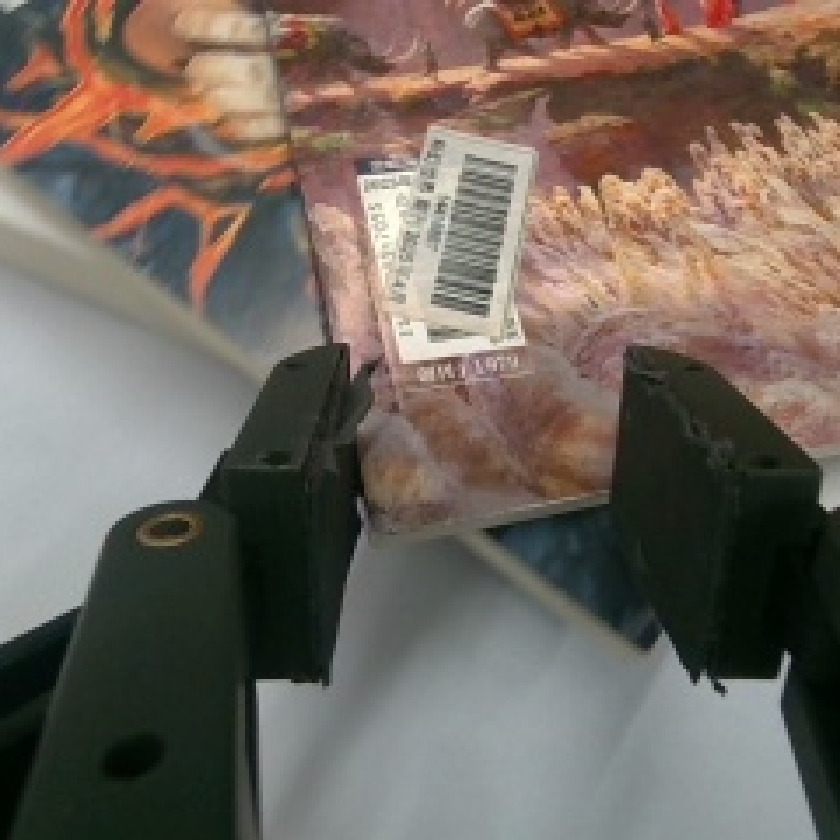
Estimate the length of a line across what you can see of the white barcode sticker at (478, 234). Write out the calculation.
Real span ≈ 1.8 cm
Opposite edges: (406, 220), (519, 243)
Span in pixels = √((519 − 406)² + (243 − 220)²) = 115 px
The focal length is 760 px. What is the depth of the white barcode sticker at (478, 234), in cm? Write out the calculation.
Distance = focal length × real span ÷ span in pixels = 760 × 1.8 ÷ 115 = 11.9 cm
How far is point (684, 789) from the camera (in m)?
0.125
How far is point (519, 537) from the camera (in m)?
0.099
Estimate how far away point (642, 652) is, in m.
0.102
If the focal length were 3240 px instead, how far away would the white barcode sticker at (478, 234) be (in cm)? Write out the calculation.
Distance = focal length × real span ÷ span in pixels = 3240 × 1.8 ÷ 115 = 50.7 cm
